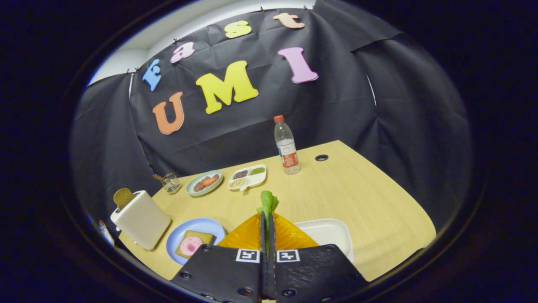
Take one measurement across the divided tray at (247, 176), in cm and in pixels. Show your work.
Physical size ≈ 17.5 cm
Edges: (227, 185), (267, 170)
Size in pixels = √((267 - 227)² + (185 - 170)²) = 43 px
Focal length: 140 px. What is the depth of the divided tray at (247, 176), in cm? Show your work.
Distance from the camera = focal length · physical size / size in pixels = 140 · 17.5 / 43 = 57.0 cm
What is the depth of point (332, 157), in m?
0.524
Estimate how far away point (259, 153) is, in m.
0.851
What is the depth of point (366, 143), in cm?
78.9
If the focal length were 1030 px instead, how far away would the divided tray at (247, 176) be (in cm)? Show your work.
Distance from the camera = focal length · physical size / size in pixels = 1030 · 17.5 / 43 = 419.2 cm
